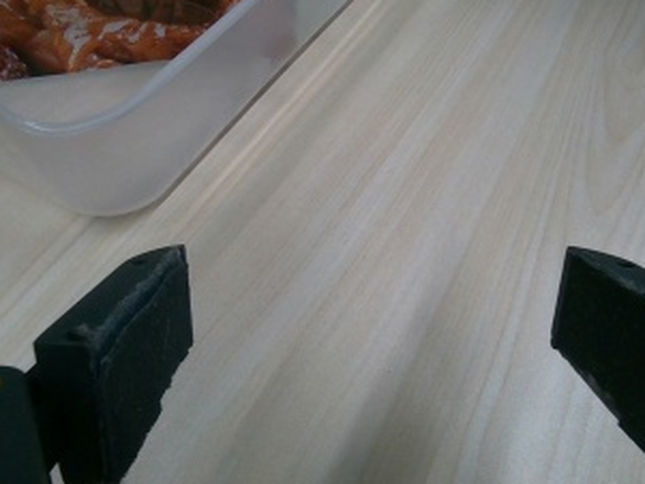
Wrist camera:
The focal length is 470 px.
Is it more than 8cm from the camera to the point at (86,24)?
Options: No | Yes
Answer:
Yes
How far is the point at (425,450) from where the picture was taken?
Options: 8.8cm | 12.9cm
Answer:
12.9cm
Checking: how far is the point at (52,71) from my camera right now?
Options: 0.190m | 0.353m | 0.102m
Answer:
0.190m
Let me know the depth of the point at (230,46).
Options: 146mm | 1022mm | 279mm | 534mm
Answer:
146mm
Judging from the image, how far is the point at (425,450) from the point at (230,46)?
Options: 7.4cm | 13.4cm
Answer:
13.4cm
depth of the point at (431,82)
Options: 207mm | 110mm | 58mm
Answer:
207mm
